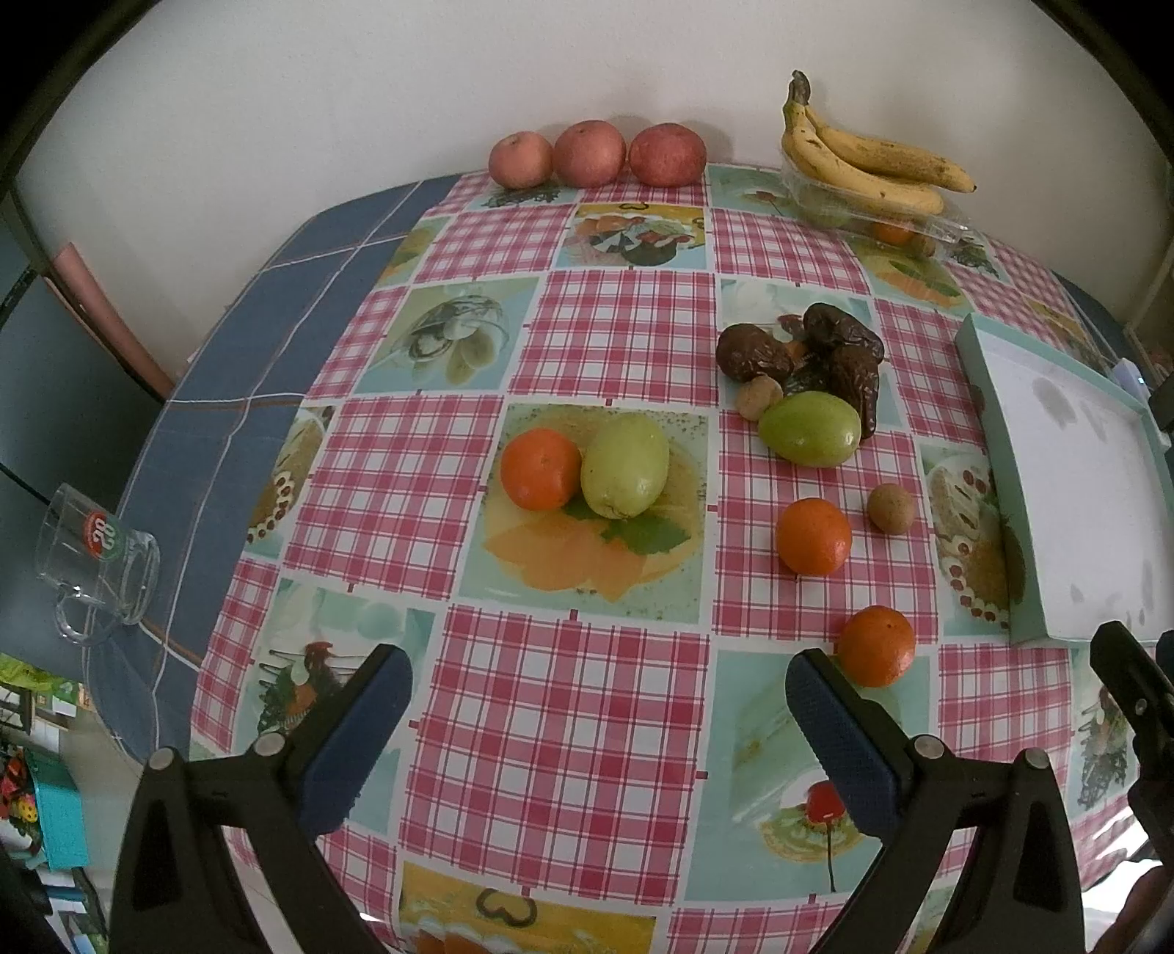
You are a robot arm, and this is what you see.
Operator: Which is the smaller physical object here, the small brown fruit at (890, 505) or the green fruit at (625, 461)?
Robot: small brown fruit
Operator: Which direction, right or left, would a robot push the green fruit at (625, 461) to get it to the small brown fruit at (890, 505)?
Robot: right
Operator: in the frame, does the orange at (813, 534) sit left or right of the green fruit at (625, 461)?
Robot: right
